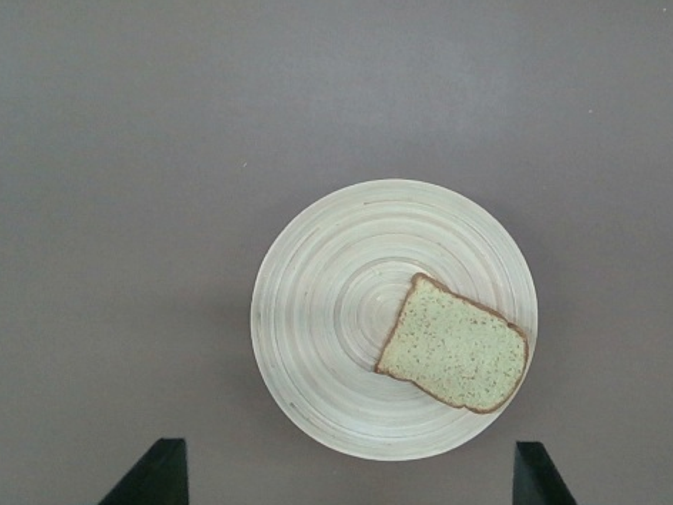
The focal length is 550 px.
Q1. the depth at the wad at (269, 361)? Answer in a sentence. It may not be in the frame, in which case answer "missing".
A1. missing

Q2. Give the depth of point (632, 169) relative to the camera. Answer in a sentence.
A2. The camera depth at point (632, 169) is 567mm.

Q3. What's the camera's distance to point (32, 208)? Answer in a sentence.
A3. The photo places point (32, 208) at a depth of 621mm.

